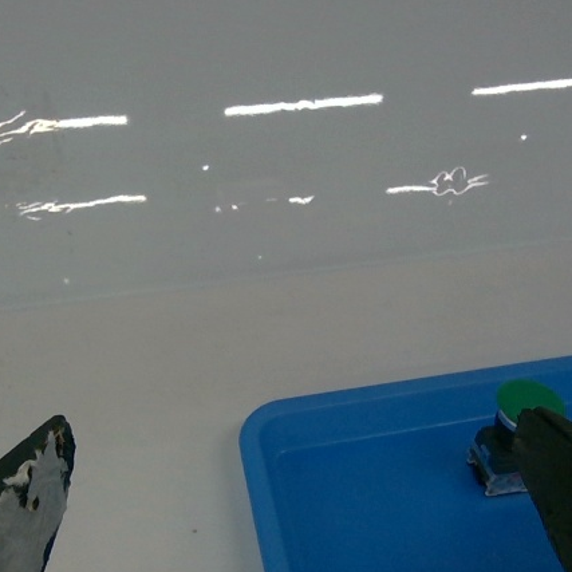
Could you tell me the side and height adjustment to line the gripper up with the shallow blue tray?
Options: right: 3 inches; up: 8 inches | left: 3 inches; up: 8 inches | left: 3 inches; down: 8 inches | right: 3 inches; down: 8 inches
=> right: 3 inches; down: 8 inches
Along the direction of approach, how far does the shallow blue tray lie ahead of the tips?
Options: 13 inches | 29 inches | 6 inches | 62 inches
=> 6 inches
